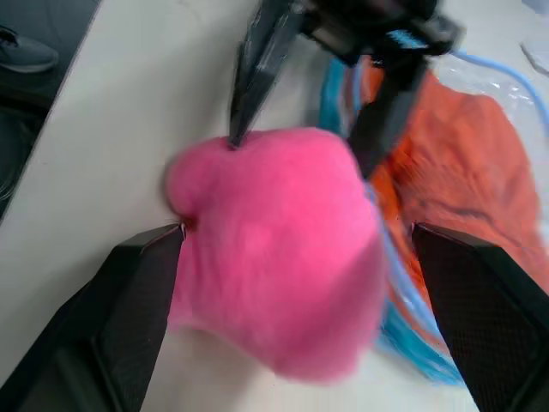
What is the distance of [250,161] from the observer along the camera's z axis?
0.109 m

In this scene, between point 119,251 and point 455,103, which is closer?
point 119,251

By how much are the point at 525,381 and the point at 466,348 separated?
0.016m

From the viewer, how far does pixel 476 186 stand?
0.731ft

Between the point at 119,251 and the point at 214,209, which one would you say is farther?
the point at 214,209

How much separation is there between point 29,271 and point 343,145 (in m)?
0.116

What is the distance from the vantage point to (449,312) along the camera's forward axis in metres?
0.082

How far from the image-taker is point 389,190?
0.196 meters

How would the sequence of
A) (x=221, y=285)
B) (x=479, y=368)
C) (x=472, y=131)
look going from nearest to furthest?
(x=479, y=368), (x=221, y=285), (x=472, y=131)

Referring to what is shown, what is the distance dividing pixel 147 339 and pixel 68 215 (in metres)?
0.078

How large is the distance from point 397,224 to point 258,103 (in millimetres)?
114

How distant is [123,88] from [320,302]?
138mm

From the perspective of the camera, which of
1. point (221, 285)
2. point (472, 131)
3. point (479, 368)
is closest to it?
point (479, 368)

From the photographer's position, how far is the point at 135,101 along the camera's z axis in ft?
0.534

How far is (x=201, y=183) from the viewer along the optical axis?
119mm

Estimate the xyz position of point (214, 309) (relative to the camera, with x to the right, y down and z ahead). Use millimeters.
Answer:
(-16, 30, 97)

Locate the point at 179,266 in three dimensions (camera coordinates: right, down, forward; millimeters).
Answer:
(-29, 19, 106)

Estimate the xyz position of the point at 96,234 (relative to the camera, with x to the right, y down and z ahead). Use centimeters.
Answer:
(-6.6, 1.1, 12.7)

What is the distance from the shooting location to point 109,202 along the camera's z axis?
13.5cm

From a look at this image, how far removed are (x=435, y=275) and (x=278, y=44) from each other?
0.291ft

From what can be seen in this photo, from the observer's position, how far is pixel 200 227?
0.359ft

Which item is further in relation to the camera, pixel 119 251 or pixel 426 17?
pixel 426 17

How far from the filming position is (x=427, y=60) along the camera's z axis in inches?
5.52
